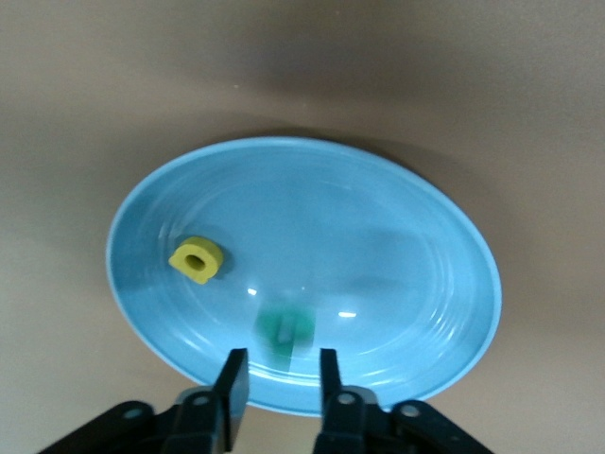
**How broad is the blue plate, in inches? Digits only.**
7.4

**How far back from the lens is the blue plate, in inches? Digits only.**
6.9

